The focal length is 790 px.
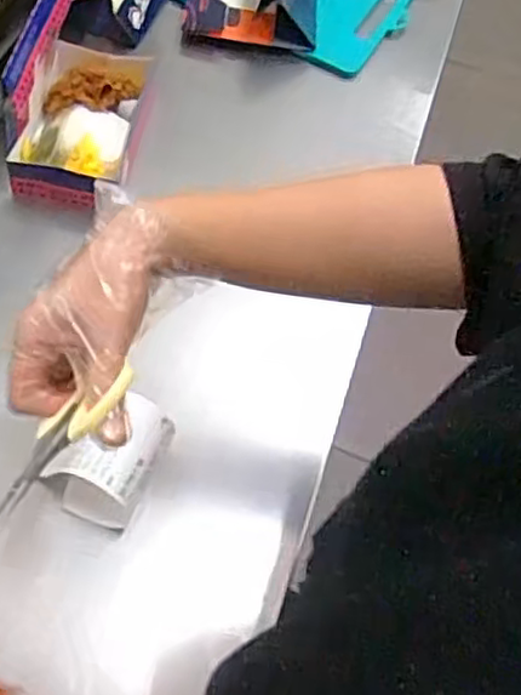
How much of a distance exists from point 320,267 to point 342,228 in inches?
1.08

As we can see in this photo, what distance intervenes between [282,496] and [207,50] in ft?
1.68

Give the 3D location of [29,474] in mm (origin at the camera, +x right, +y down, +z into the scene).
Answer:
(-128, 69, 445)

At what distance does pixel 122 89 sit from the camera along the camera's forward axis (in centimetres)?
77.0

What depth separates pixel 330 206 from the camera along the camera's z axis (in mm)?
479

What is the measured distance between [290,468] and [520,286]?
467 millimetres

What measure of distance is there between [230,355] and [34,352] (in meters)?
0.39

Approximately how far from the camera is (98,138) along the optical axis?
75.3 cm

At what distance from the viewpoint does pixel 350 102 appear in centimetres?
94.9

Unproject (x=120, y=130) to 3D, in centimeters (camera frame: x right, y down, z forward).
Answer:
(-14.3, -22.3, 78.5)

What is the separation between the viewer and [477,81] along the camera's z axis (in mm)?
2085

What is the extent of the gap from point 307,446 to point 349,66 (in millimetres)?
441

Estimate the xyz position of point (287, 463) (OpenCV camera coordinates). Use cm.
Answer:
(2.6, 12.1, 90.6)

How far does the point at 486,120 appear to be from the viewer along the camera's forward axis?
2.07 meters

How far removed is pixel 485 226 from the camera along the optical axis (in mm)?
478

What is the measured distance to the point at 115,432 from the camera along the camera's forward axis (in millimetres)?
440

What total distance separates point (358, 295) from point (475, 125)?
5.604 ft

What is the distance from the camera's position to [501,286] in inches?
19.43
